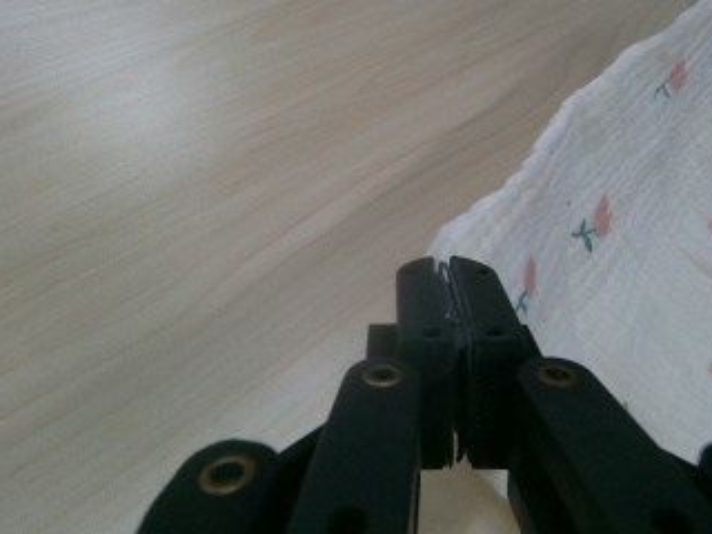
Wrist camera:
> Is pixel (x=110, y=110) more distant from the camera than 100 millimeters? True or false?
true
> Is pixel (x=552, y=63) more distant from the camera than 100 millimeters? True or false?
true
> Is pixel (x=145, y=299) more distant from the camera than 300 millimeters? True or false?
false
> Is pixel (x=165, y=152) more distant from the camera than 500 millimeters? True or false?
false
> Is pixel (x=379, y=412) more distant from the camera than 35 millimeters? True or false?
true
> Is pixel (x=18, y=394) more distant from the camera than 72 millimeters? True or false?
true
